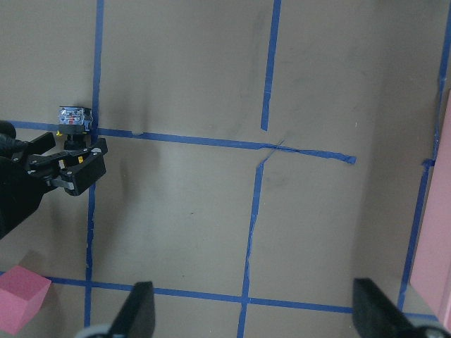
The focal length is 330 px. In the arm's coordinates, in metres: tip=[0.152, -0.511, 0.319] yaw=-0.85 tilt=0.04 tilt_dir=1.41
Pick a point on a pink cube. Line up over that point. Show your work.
Pink cube: pixel (24, 289)
Going straight down, the gripper lands at: (242, 193)
Gap right in the picture ≈ -0.318 m
Gap up in the picture ≈ -0.130 m
Picture right, in the arm's axes = (cos(yaw), sin(yaw)) = (cos(-0.85), sin(-0.85)) = (0.660, -0.751)
Picture up, in the arm's axes = (-sin(yaw), cos(yaw)) = (0.751, 0.660)
Move = gap right × picture right + gap up × picture up = -0.318 × (0.660, -0.751) + (-0.130) × (0.751, 0.660) = (-0.308, 0.153) m
Target = tip + move = (0.152, -0.511) + (-0.308, 0.153) = (-0.156, -0.358) m
Distance to move = √((-0.308)² + 0.153²) = 0.344 m
Already lined up (within 0.02 m)? 0.344 ≥ 0.02, so no
